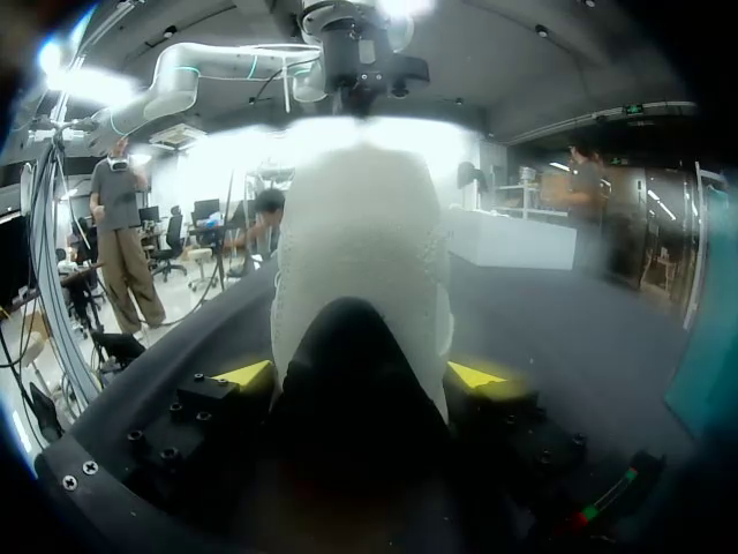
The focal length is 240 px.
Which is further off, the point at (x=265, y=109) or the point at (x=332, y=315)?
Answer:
the point at (x=265, y=109)
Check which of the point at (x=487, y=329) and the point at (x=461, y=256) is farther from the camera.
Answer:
the point at (x=461, y=256)
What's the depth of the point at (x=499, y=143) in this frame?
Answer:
13.6 feet
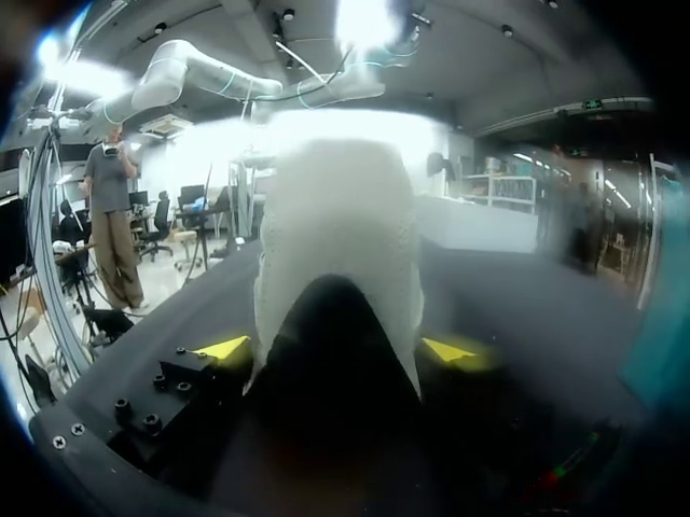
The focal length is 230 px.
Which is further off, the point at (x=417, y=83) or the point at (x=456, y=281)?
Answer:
the point at (x=417, y=83)
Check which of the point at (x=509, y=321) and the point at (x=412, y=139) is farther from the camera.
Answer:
the point at (x=412, y=139)
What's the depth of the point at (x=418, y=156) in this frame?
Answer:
14.3 feet
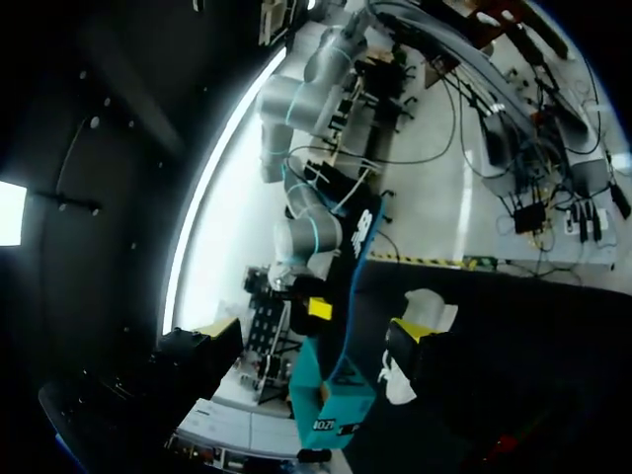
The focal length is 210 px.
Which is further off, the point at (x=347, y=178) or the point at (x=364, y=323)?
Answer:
the point at (x=347, y=178)
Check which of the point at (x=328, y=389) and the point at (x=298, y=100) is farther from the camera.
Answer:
the point at (x=328, y=389)
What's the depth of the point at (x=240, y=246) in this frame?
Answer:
10.4 feet
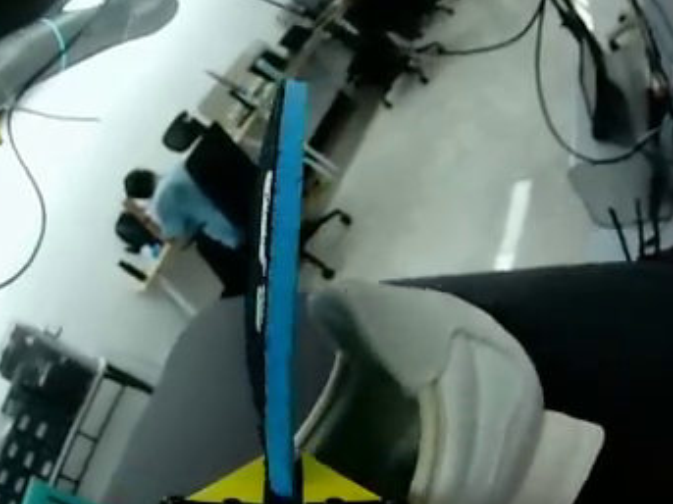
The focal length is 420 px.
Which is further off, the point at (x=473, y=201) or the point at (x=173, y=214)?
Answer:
the point at (x=173, y=214)
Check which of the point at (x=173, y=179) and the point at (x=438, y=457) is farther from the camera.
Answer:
the point at (x=173, y=179)
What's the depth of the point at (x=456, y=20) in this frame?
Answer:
9.9 feet
